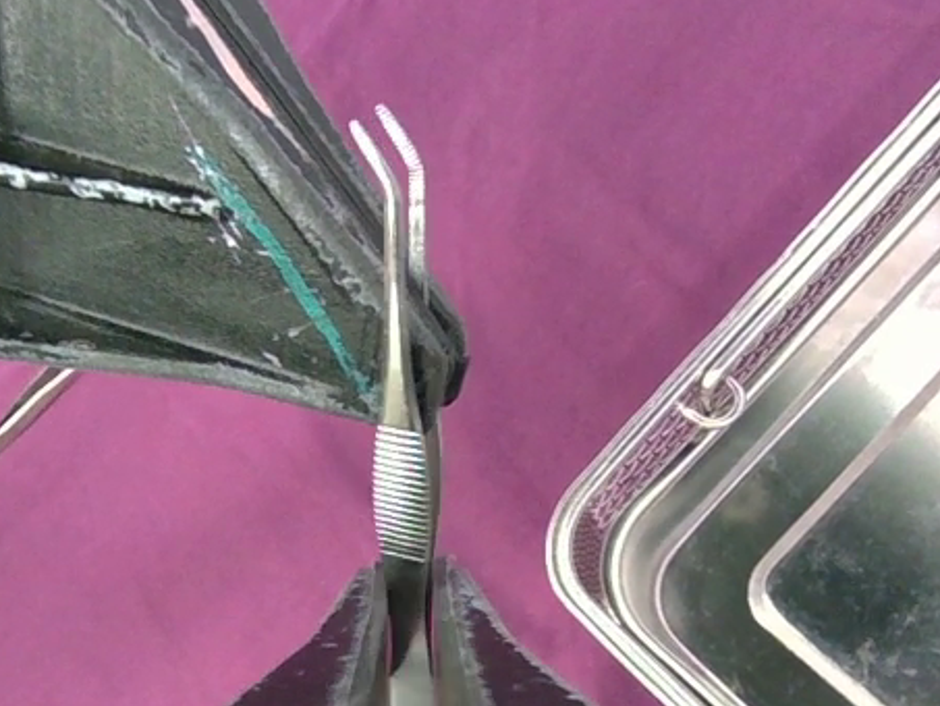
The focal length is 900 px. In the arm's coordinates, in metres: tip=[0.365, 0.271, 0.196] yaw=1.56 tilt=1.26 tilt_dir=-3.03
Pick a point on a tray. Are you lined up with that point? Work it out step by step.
Tray: pixel (928, 528)
Going straight down, the gripper lands at: (613, 699)
Gap right in the image ≈ 0.104 m
Gap up in the image ≈ 0.046 m
Image right, in the arm's axes = (cos(yaw), sin(yaw)) = (cos(1.56), sin(1.56)) = (0.011, 1.000)
Image up, in the arm's axes = (-sin(yaw), cos(yaw)) = (-1.000, 0.011)
Move = gap right * image right + gap up * image up = 0.104 * (0.011, 1.000) + 0.046 * (-1.000, 0.011) = (-0.045, 0.105) m
New position = tip + move = (0.365, 0.271) + (-0.045, 0.105) = (0.320, 0.376) m
Distance to move = sqrt((-0.045)^2 + 0.105^2) = 0.114 m
Lined up (within 0.02 m)? 0.114 >= 0.02, so no
